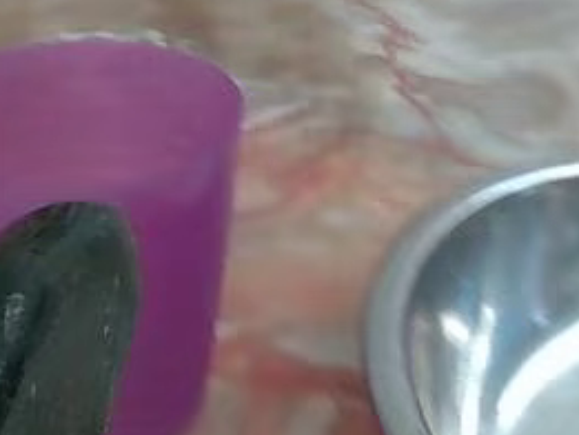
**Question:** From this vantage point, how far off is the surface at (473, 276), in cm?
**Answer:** 21.0

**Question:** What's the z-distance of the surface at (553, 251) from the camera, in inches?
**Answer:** 8.9

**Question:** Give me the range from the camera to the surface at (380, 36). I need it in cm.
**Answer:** 45.2

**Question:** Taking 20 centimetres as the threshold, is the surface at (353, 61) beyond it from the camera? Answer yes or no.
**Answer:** yes

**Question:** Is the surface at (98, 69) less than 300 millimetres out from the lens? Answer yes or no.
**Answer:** yes

